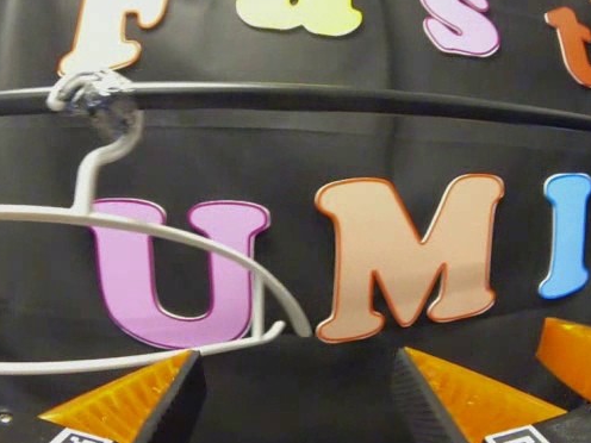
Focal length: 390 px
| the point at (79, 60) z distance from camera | 21 in |
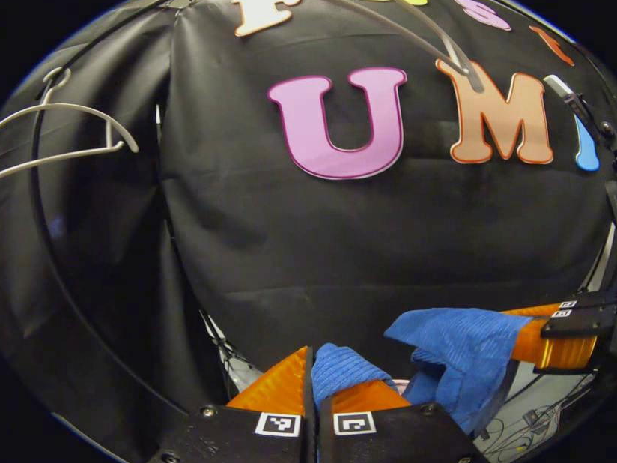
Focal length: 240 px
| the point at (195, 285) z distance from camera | 26 in |
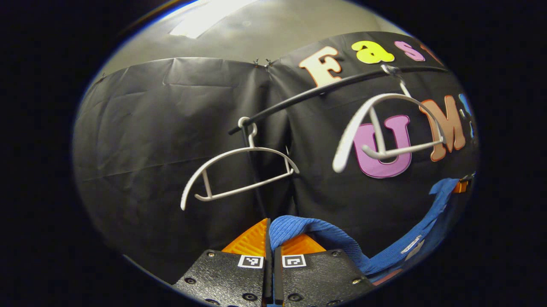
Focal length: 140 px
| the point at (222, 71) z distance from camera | 23 in |
